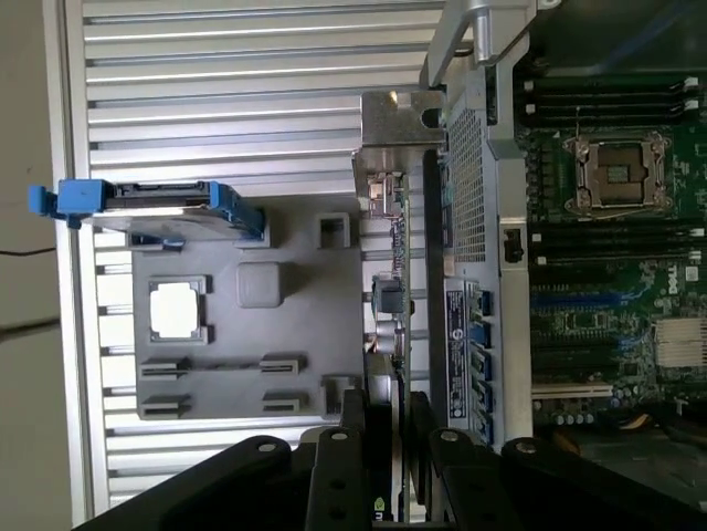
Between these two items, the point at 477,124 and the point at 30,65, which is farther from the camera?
the point at 30,65

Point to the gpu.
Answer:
(398, 253)

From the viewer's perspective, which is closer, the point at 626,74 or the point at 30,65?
the point at 626,74

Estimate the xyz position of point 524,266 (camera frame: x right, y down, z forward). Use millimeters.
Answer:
(98, -2, 250)

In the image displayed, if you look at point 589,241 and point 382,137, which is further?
point 589,241

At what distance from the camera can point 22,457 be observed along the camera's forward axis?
1273 millimetres

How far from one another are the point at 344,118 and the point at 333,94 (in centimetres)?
2.6

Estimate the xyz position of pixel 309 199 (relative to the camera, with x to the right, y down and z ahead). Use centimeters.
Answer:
(-4.2, -6.7, 41.5)

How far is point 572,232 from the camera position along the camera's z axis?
39.8 centimetres

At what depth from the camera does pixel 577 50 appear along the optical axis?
0.36 metres

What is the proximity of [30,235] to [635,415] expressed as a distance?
1.50 meters

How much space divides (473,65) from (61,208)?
26.3cm

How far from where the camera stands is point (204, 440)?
16.57 inches

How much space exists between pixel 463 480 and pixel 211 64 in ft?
1.43

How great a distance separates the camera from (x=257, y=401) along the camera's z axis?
1.355ft

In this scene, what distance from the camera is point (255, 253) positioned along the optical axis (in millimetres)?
410

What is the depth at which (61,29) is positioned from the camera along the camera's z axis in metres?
0.42

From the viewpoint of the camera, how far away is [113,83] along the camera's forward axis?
16.47 inches
